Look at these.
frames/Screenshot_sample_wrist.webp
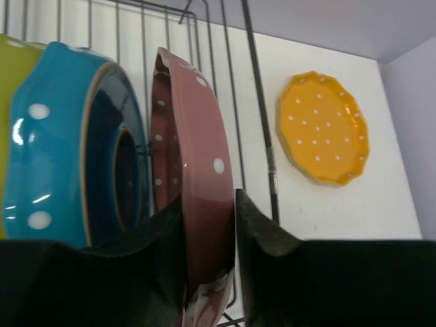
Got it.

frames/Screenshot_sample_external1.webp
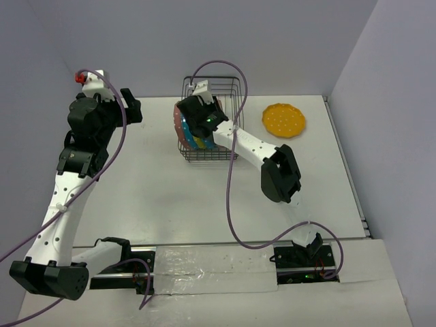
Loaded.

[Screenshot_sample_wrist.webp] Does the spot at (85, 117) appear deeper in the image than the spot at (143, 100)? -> nope
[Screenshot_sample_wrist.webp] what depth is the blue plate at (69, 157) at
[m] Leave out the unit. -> 0.118
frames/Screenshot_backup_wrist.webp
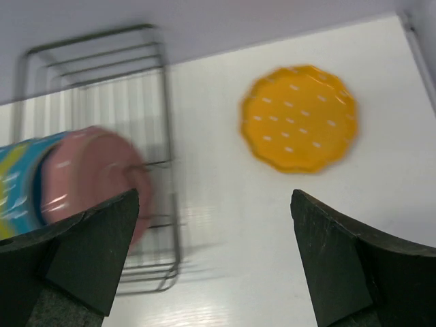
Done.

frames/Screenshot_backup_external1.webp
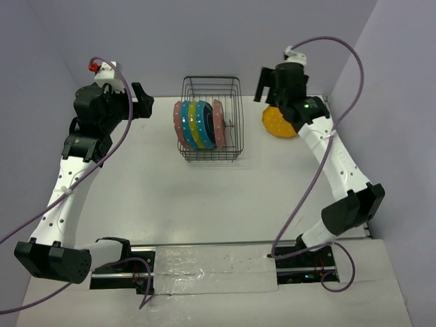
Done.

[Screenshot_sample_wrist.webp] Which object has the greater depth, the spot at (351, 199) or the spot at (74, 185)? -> spot at (351, 199)
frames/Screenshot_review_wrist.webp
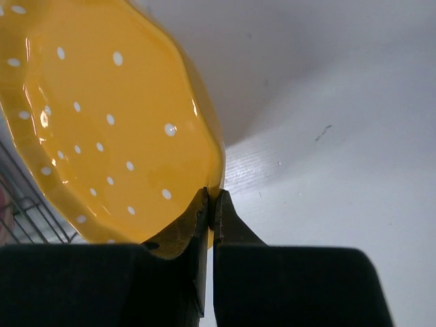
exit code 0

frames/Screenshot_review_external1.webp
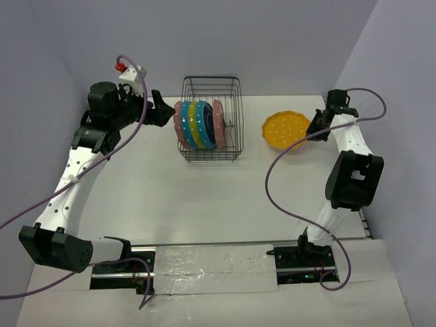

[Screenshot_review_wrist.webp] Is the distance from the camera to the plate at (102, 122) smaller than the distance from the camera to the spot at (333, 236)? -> yep
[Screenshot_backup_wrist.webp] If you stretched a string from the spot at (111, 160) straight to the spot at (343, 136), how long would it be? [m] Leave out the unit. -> 0.369
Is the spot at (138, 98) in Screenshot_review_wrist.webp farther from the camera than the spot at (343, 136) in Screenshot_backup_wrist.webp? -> nope
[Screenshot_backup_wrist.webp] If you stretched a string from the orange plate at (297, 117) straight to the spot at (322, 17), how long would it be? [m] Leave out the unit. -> 0.176
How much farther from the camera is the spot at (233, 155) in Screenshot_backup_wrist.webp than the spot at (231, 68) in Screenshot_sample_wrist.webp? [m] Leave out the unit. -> 0.089
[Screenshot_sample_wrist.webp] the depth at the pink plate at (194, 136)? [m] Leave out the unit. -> 0.119
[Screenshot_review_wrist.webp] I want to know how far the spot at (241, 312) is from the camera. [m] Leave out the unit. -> 0.029
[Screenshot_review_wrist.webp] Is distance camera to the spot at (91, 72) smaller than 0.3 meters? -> yep
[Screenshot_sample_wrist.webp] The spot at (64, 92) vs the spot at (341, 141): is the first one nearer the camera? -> yep
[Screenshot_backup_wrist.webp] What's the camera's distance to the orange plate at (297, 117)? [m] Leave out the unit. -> 0.479
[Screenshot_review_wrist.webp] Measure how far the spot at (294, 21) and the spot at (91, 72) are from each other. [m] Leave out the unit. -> 0.150
